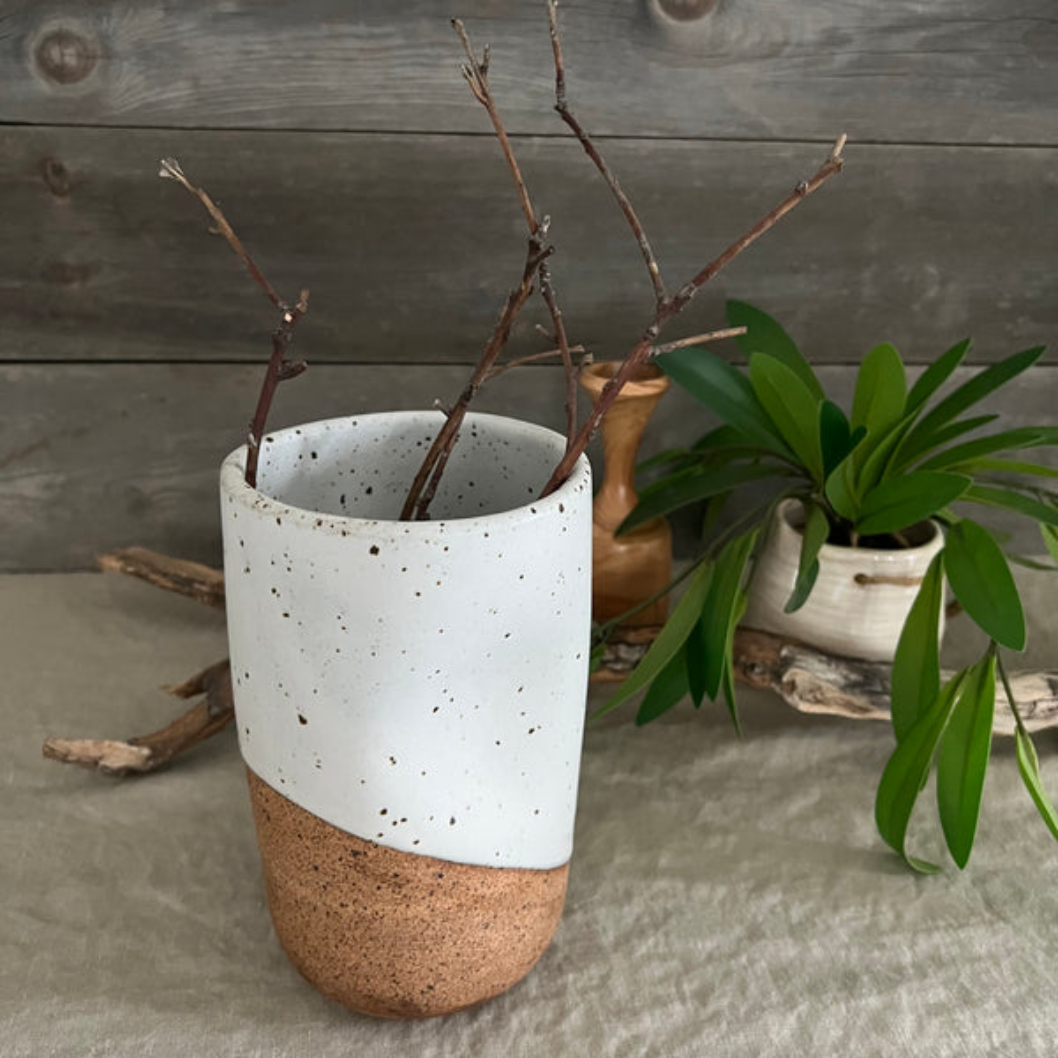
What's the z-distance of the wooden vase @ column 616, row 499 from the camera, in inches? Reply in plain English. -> Measured from the camera, the wooden vase @ column 616, row 499 is 33.9 inches away.
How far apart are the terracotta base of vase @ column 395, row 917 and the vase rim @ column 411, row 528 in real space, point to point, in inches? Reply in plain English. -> Straight-line distance, the terracotta base of vase @ column 395, row 917 to the vase rim @ column 411, row 528: 5.2 inches.
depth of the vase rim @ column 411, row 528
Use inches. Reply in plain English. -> The depth of the vase rim @ column 411, row 528 is 21.9 inches.
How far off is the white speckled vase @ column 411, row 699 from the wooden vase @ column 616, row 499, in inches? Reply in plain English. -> The Euclidean distance from the wooden vase @ column 616, row 499 to the white speckled vase @ column 411, row 699 measures 11.9 inches.
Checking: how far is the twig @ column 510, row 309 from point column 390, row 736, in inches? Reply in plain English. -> The direct distance between the twig @ column 510, row 309 and point column 390, row 736 works out to 5.3 inches.
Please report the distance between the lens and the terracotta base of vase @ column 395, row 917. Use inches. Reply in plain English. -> Relative to the camera, the terracotta base of vase @ column 395, row 917 sits at a depth of 23.9 inches.
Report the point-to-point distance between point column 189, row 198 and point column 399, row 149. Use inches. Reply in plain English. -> The distance of point column 189, row 198 from point column 399, row 149 is about 3.8 inches.
